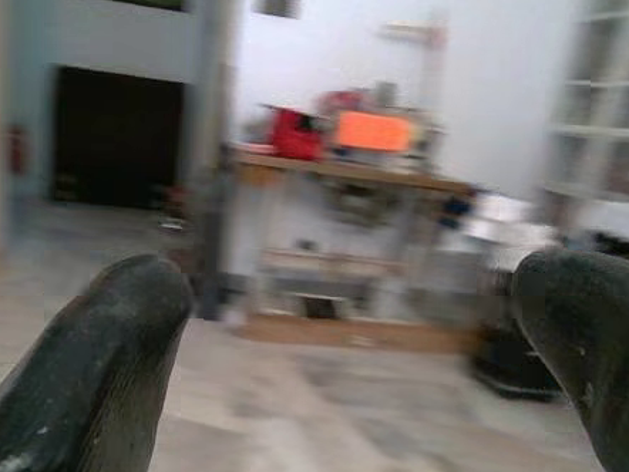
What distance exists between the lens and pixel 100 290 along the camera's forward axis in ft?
0.26

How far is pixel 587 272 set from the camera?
0.289 ft

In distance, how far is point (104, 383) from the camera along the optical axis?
6.4 cm

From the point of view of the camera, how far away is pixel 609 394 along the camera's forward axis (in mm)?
81
